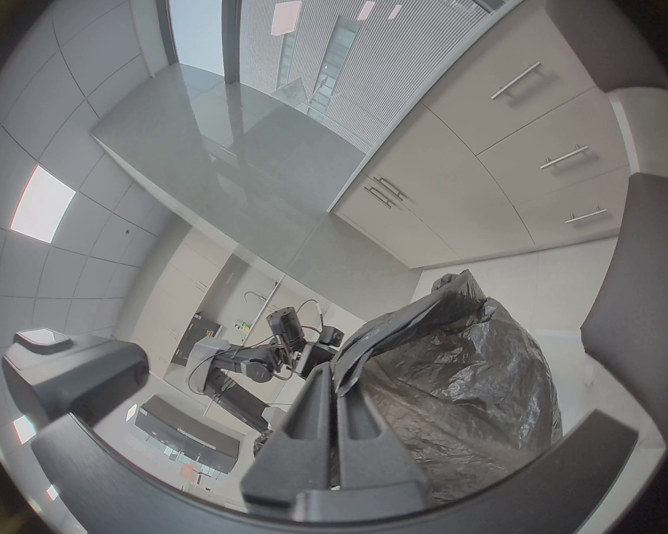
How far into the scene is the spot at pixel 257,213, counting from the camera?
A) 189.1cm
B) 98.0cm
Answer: B)
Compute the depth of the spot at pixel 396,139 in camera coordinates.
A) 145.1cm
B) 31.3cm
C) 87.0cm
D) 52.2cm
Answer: D)
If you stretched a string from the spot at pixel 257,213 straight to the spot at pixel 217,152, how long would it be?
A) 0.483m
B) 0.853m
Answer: A)
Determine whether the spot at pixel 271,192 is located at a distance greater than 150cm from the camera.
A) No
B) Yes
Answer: A)
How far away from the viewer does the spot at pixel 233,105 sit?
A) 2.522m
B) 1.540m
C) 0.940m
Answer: C)
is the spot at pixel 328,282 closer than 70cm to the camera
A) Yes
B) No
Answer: B)
